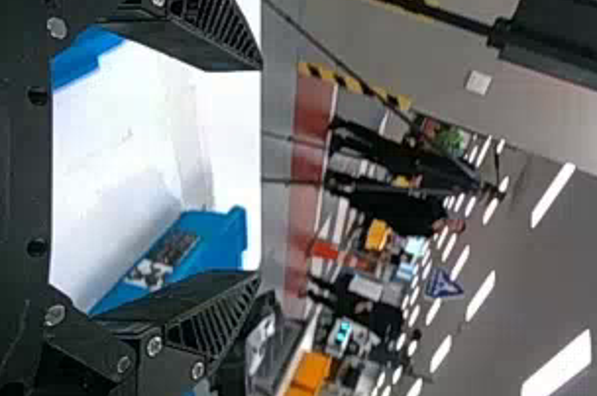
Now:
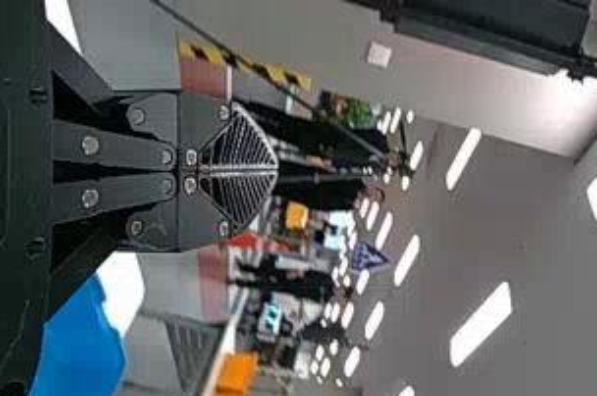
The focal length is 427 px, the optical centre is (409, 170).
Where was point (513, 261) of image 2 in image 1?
[596, 308]
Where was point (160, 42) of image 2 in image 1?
[284, 59]
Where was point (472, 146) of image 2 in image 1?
[563, 181]
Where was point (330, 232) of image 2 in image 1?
[406, 259]
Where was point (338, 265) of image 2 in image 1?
[410, 293]
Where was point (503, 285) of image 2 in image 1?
[585, 332]
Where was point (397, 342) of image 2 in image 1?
[463, 378]
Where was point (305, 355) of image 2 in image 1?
[367, 379]
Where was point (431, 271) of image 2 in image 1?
[506, 309]
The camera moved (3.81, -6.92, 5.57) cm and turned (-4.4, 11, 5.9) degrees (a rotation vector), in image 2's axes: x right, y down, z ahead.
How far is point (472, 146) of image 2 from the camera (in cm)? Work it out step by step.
Match in image 1: (563, 181)
Lens distortion: small
With the camera's turn undone = (563, 181) rotated by (4.4, -11, -5.9) degrees = (474, 137)
Parallax in y = 137 - 146 = -9 px, too small to triangulate
Estimated depth ≈ 515.3 cm
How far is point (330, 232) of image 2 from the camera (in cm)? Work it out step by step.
Match in image 1: (406, 259)
Lens distortion: small
With the camera's turn undone = (406, 259) rotated by (4.4, -11, -5.9) degrees = (331, 231)
Parallax in x = 331 - 330 = 1 px, too small to triangulate
Estimated depth ≈ 893.4 cm
